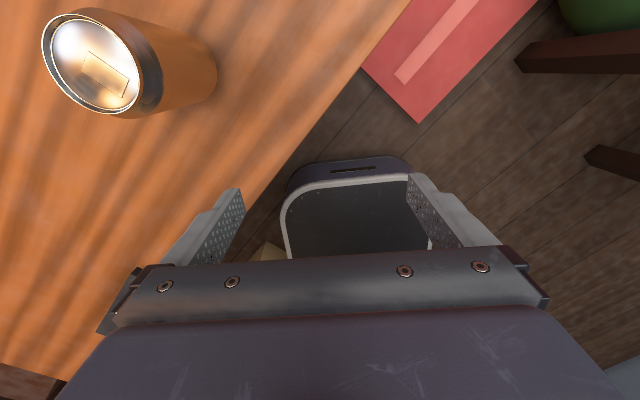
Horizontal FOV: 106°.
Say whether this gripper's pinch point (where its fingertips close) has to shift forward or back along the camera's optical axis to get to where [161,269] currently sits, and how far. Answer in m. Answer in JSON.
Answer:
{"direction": "back", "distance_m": 0.084}

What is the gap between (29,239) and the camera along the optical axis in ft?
1.172

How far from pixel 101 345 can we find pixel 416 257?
0.084 m

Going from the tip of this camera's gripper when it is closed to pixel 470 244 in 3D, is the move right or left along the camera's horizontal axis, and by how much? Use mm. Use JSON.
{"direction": "right", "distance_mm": 56}

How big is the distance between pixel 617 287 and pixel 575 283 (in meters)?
0.244

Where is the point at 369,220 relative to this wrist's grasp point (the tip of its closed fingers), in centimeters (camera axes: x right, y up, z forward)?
(14.8, -6.7, 57.1)

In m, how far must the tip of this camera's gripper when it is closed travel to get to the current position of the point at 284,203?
0.552

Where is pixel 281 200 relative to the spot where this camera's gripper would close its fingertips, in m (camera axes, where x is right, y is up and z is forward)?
(-0.158, -0.006, 0.816)

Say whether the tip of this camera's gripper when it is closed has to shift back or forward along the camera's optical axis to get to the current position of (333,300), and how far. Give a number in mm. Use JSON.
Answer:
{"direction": "back", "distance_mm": 101}

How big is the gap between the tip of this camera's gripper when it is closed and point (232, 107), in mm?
184

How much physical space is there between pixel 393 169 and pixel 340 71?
491 mm

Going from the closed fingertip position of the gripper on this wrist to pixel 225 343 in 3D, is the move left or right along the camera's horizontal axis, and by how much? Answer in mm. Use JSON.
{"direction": "left", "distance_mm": 24}

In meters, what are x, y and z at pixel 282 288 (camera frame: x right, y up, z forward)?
(-0.011, -0.025, 0.068)

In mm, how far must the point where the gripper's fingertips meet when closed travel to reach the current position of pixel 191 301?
109

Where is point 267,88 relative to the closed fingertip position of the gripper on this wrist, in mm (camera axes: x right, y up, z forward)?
(-61, 120, 105)

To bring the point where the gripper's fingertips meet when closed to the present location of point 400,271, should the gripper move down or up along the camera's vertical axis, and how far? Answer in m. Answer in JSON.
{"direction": "down", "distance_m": 0.025}

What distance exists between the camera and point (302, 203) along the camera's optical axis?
2.304ft

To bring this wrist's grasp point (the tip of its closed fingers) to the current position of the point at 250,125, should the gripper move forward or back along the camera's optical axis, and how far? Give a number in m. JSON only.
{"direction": "forward", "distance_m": 0.123}

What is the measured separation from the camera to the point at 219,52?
252mm

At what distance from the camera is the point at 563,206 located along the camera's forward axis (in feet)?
3.354
